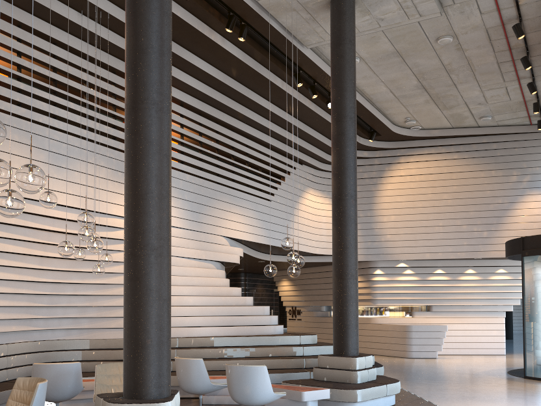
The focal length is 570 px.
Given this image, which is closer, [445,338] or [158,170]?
[158,170]

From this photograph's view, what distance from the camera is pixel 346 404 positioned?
7216 millimetres

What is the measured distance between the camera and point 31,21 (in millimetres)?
8148

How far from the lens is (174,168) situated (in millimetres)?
10729

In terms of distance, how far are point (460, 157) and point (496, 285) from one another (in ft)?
12.4

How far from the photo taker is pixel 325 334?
1822 cm

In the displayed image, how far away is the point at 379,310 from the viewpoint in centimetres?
1691

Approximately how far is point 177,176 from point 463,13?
552 centimetres

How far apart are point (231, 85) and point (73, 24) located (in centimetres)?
349

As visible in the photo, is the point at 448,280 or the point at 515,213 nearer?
the point at 515,213

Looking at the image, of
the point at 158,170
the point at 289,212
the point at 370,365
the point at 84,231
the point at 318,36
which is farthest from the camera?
the point at 289,212

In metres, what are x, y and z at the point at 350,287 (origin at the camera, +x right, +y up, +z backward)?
(1.16, -1.22, -8.22)

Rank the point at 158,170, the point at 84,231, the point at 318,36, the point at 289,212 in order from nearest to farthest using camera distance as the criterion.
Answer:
the point at 158,170 < the point at 84,231 < the point at 318,36 < the point at 289,212

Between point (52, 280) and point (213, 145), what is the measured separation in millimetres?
4652

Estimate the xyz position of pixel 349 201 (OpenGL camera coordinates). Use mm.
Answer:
(1148, 16, -8445)

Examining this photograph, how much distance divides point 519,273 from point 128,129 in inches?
562

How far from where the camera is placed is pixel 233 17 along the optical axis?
938 cm

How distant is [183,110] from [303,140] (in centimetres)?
439

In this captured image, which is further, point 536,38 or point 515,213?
point 515,213

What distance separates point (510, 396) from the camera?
343 inches

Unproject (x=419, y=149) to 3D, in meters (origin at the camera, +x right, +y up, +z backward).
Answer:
(4.08, 1.42, -16.12)

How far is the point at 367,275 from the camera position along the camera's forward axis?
16540 millimetres

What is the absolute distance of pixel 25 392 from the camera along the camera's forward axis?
5.18m
